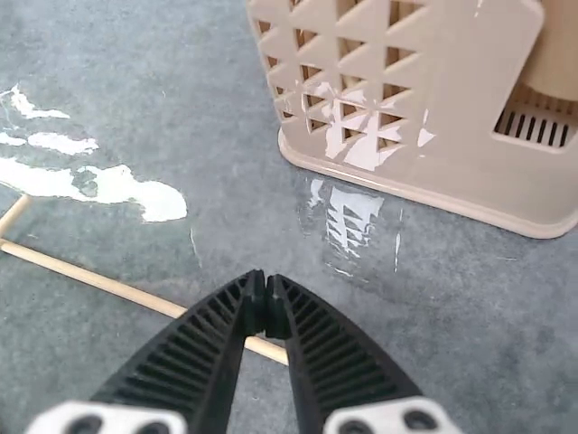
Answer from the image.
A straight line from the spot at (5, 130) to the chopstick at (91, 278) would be 12.7 cm long.
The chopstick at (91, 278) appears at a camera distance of 19.8 cm.
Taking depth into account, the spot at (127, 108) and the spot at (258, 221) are 11.6 cm apart.
